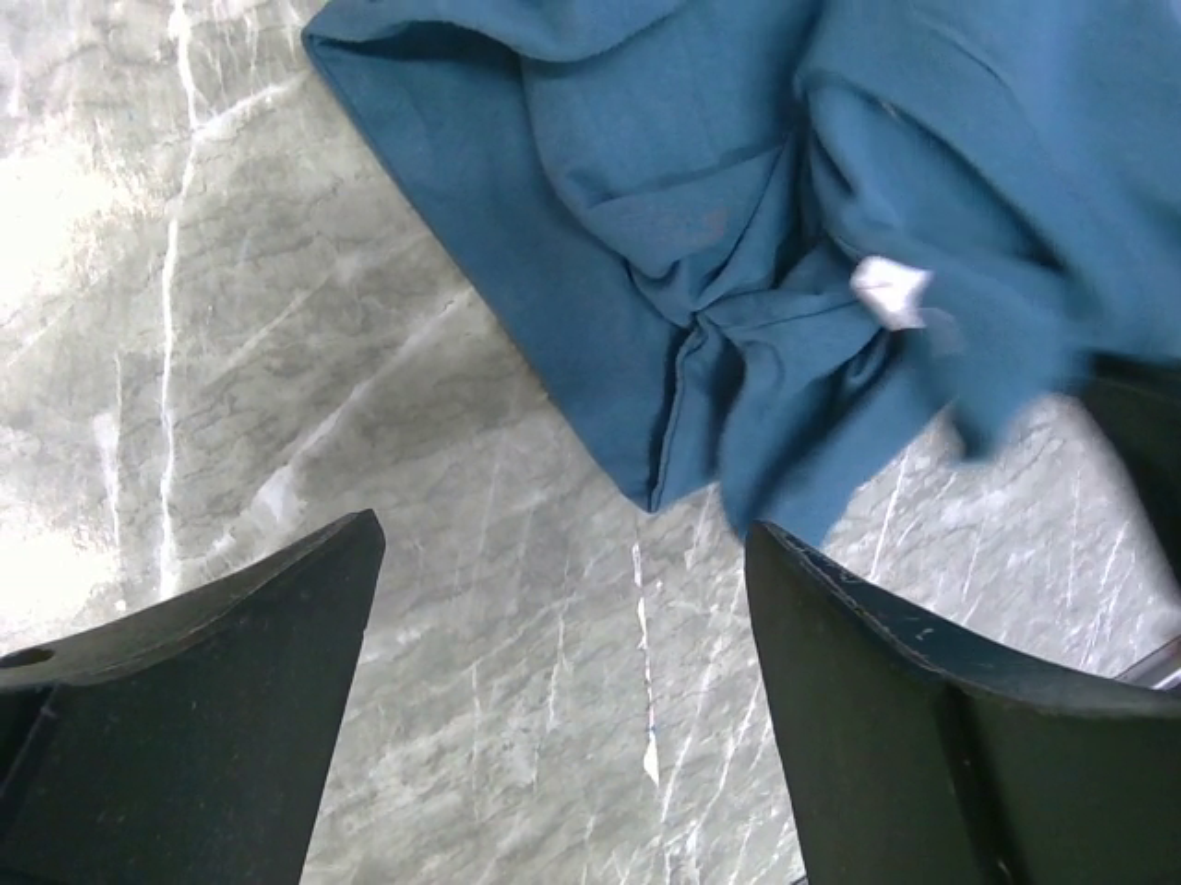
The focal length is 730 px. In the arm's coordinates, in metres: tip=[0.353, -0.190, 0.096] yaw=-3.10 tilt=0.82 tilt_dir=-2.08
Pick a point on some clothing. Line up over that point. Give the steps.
Clothing: at (661, 183)
Where the gripper would land: (439, 456)
Gap right in the picture ≈ 0.058 m
Gap up in the picture ≈ 0.080 m
Picture right, in the arm's axes = (cos(yaw), sin(yaw)) = (cos(-3.10), sin(-3.10)) = (-0.999, -0.042)
Picture up, in the arm's axes = (-sin(yaw), cos(yaw)) = (0.042, -0.999)
Move = gap right × picture right + gap up × picture up = 0.058 × (-0.999, -0.042) + 0.080 × (0.042, -0.999) = (-0.055, -0.082) m
Goal = tip + move = (0.353, -0.190) + (-0.055, -0.082) = (0.298, -0.272) m
Distance to move = √((-0.055)² + (-0.082)²) = 0.099 m
Lined up to begin with (within 0.02 m)? 0.099 ≥ 0.02, so no
